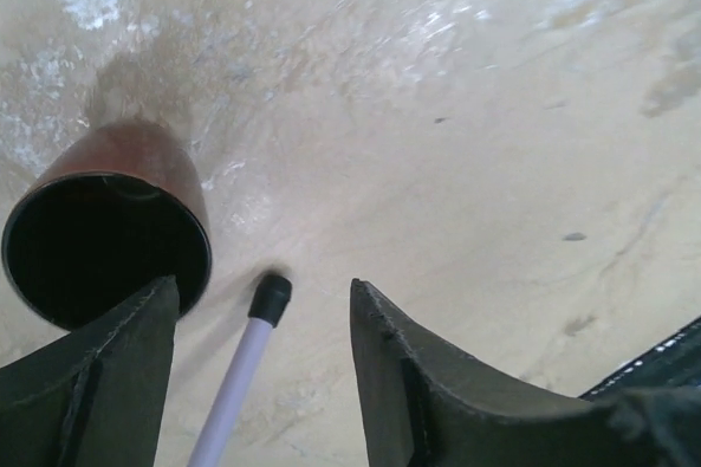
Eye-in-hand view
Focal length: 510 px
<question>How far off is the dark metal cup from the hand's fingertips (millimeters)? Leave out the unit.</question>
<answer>109</answer>
